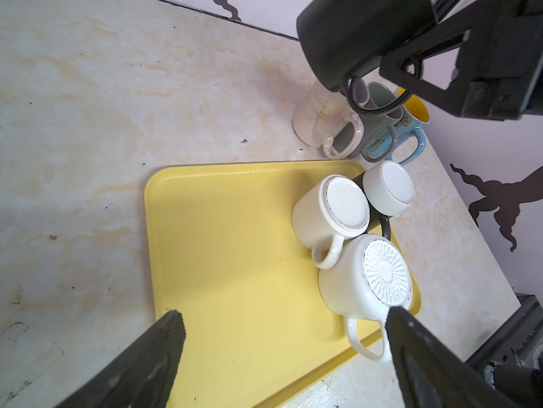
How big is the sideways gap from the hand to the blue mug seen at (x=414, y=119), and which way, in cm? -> 24.2 cm right
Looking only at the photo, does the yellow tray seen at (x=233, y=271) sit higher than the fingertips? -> Yes
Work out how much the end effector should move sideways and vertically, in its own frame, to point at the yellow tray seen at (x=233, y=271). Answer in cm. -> 5.9 cm left; 11.5 cm down
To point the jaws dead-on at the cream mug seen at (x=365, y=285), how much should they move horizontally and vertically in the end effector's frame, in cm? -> 9.0 cm right; 10.5 cm down
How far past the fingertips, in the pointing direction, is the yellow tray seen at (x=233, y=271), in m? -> 0.149 m
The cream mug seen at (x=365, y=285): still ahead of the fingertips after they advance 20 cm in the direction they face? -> No
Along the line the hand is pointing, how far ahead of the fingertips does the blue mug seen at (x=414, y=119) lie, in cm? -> 36.1 cm
